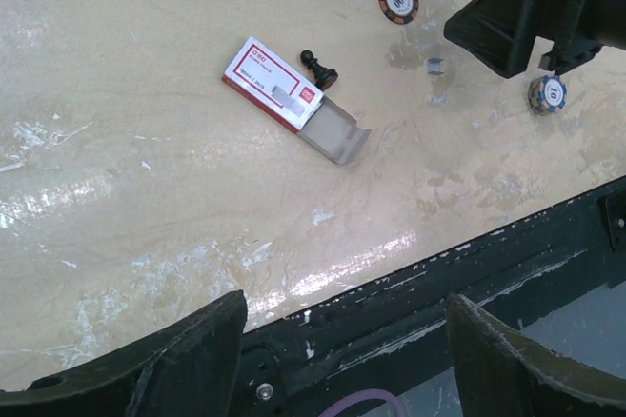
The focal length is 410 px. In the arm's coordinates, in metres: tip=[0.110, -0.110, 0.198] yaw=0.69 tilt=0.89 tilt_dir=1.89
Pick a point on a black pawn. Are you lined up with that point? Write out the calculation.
Black pawn: at (327, 75)
Where the gripper would land if lowered vertically: (256, 254)
Gap right in the image ≈ 0.052 m
Gap up in the image ≈ 0.141 m
Image right, in the arm's axes = (cos(yaw), sin(yaw)) = (cos(0.69), sin(0.69)) = (0.771, 0.637)
Image up, in the arm's axes = (-sin(yaw), cos(yaw)) = (-0.637, 0.771)
Move = gap right · image right + gap up · image up = 0.052 · (0.771, 0.637) + 0.141 · (-0.637, 0.771) = (-0.050, 0.142) m
Target = tip + move = (0.110, -0.110) + (-0.050, 0.142) = (0.060, 0.032) m
Length of the move = √((-0.050)² + 0.142²) = 0.151 m
Lined up (within 0.02 m)? 0.151 ≥ 0.02, so no
